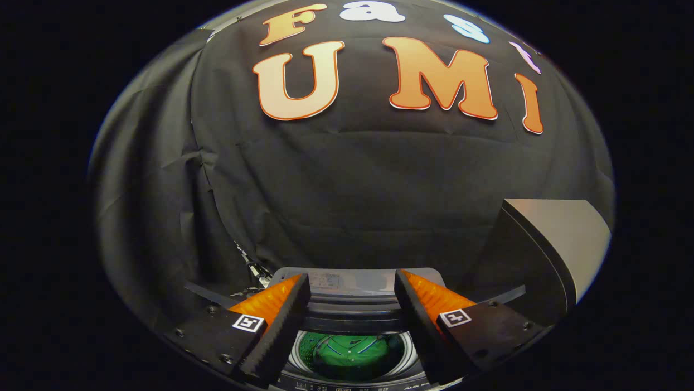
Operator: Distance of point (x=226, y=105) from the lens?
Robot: 43.5 cm from the camera.
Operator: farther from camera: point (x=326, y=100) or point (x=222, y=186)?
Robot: The more distant is point (x=222, y=186).
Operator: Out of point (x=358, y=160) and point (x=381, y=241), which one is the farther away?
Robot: Point (x=381, y=241).
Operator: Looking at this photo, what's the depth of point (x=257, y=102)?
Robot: It's roughly 44.1 cm from the lens.
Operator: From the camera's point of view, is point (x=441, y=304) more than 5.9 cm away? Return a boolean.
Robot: true
